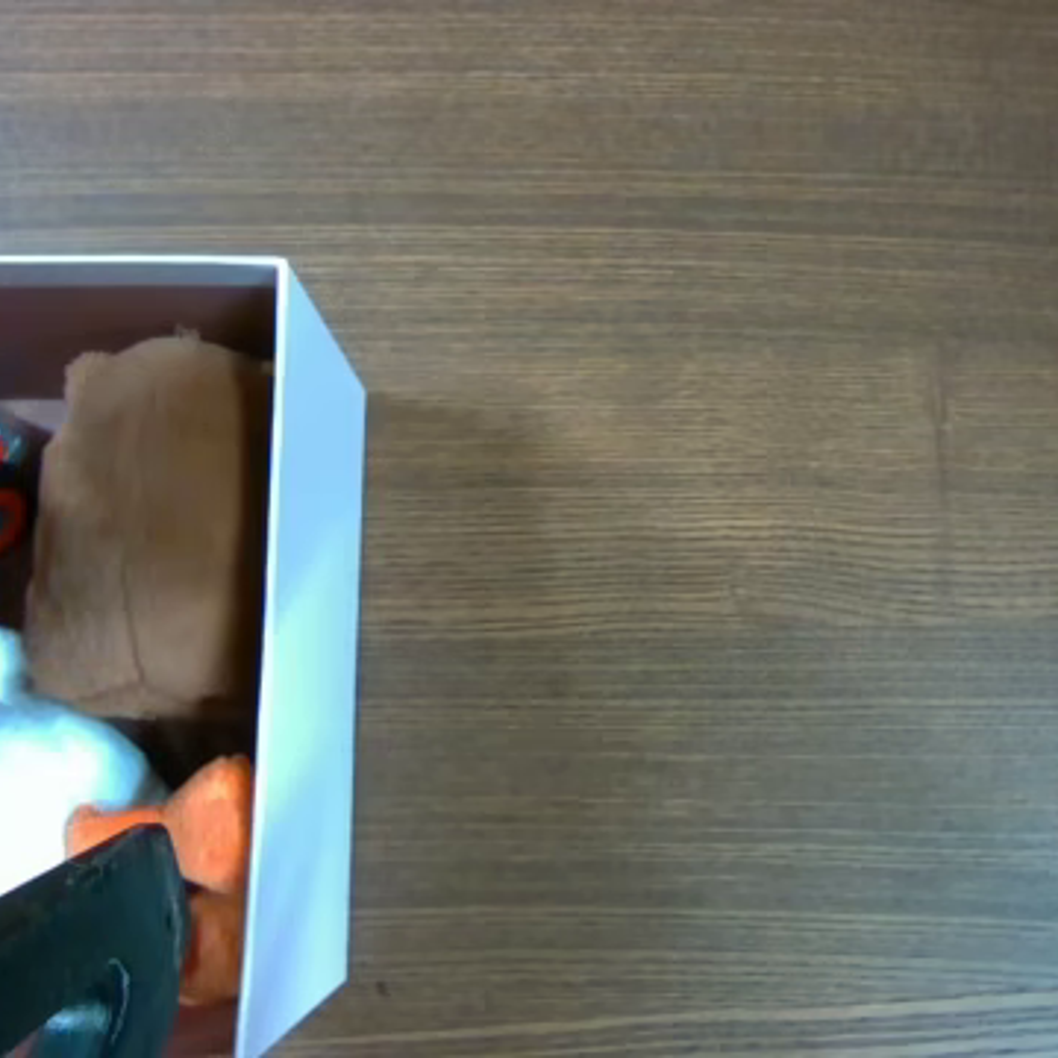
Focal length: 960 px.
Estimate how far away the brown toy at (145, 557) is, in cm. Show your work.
Actual size ≈ 9.8 cm
Opposite edges: (137, 714), (158, 338)
Apparent size = √((158 − 137)² + (714 − 338)²) = 377 px
Depth = focal length × actual size / apparent size = 960 × 9.8 / 377 = 25.0 cm
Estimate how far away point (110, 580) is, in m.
0.23
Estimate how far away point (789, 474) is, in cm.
33.4
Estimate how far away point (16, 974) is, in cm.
6.8
